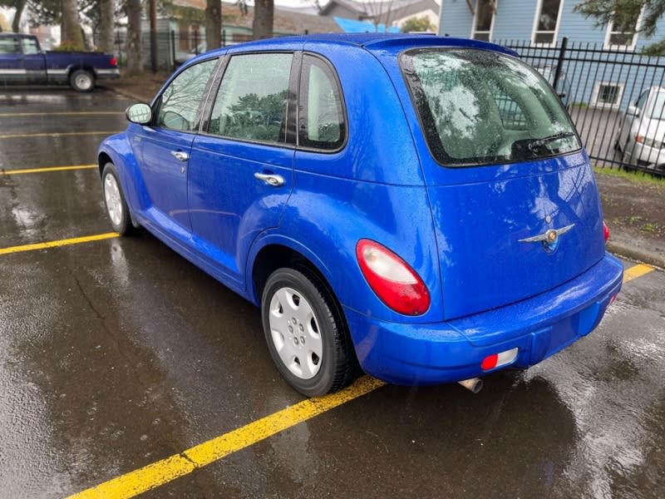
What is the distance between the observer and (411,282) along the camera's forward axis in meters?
2.20

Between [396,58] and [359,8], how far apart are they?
58338mm

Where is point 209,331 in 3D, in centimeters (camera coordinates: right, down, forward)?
(-81, 54, 350)

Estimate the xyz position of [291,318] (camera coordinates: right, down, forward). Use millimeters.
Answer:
(-218, 363, 2793)

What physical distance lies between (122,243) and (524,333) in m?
3.86

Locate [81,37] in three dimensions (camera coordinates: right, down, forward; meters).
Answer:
(-9.53, -8.05, 20.09)

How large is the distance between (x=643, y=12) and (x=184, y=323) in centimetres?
719

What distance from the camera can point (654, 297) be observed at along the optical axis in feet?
14.0

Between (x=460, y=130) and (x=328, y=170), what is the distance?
63 cm

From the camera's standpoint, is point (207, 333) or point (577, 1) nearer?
point (207, 333)

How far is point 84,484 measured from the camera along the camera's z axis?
2.25 metres

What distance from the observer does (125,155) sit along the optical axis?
446cm

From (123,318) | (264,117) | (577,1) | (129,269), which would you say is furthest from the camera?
(577,1)

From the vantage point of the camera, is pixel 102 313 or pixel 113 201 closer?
pixel 102 313

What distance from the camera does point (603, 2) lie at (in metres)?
6.74

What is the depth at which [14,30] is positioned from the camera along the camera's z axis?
3441 centimetres

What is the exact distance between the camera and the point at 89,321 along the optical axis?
356 cm

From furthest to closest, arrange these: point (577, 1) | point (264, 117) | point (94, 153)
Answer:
1. point (577, 1)
2. point (94, 153)
3. point (264, 117)

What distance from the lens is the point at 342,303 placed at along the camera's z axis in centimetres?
239

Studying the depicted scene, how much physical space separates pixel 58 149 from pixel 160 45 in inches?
783

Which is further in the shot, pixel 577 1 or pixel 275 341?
pixel 577 1

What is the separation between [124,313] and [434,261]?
2.43 metres

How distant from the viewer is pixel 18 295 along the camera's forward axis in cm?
388
